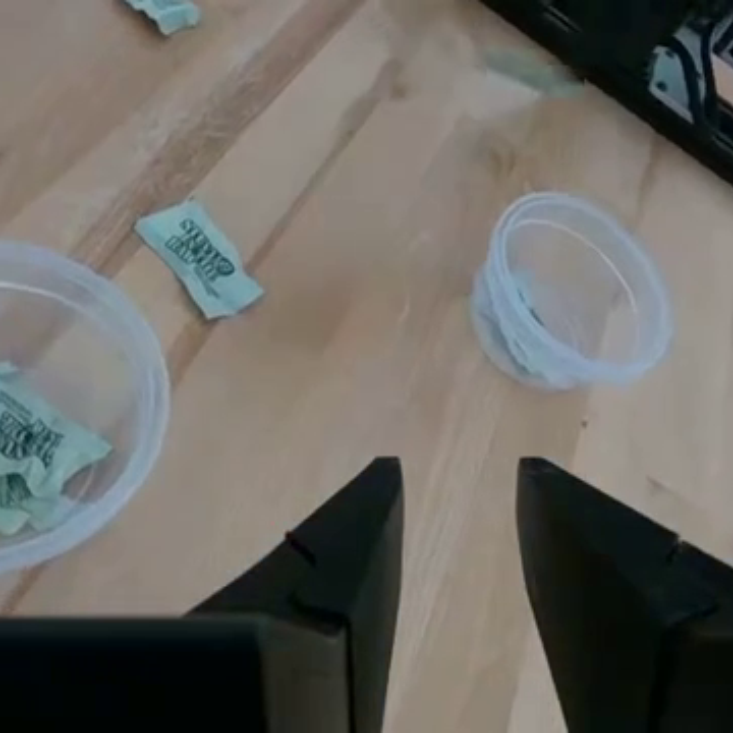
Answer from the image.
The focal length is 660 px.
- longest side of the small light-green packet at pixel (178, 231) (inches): 2
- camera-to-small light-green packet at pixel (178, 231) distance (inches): 12
